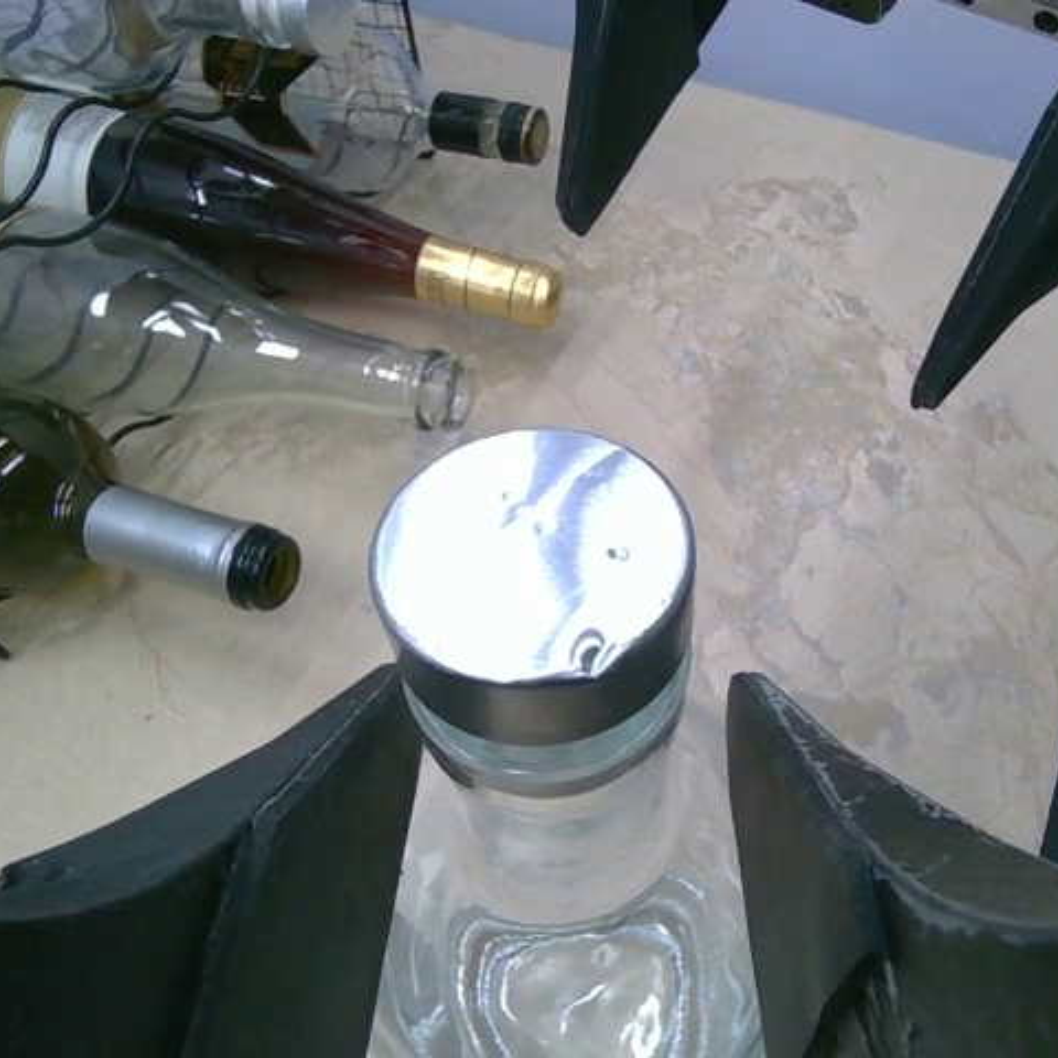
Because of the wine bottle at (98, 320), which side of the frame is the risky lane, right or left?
left
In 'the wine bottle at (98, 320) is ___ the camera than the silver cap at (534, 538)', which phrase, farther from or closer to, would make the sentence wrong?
closer to
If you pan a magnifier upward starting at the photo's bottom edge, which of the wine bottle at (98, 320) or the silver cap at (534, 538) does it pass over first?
the silver cap
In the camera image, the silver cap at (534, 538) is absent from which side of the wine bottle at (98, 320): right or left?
left
